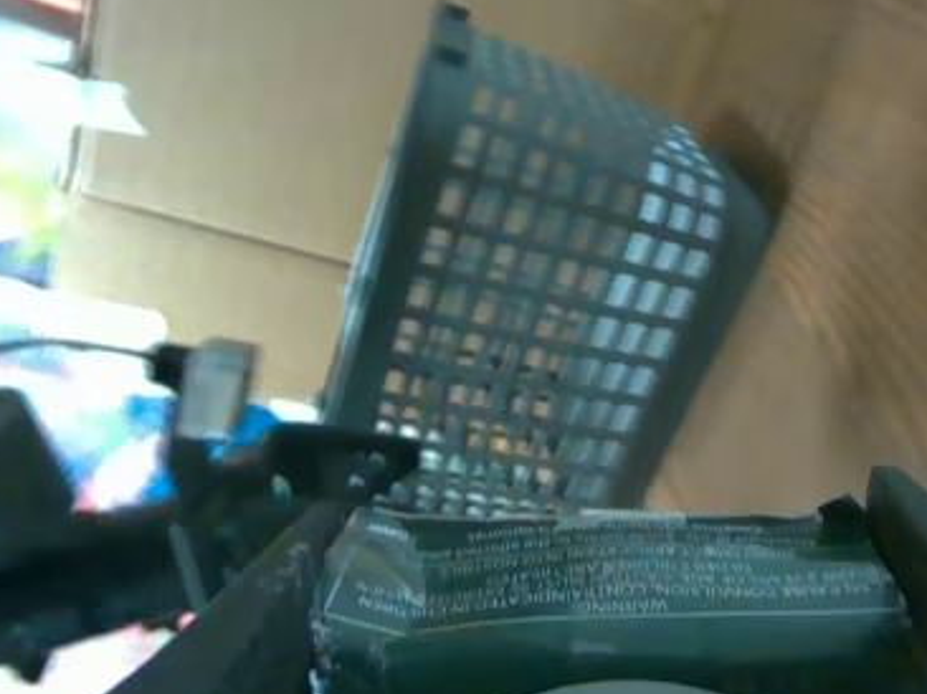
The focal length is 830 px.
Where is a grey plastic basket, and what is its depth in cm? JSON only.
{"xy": [568, 236], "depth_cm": 56.0}
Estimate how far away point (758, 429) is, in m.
0.549
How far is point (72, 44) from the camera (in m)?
0.885
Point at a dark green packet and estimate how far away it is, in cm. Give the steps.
Position in the image: (490, 611)
Edges: (321, 614), (901, 602)
Span in pixels = sqrt((901 - 321)^2 + (614 - 602)^2) = 580 px
Physical span: about 4.9 cm
Depth = focal length * physical span / span in pixels = 830 * 4.9 / 580 = 7.0 cm
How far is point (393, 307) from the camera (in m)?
0.562
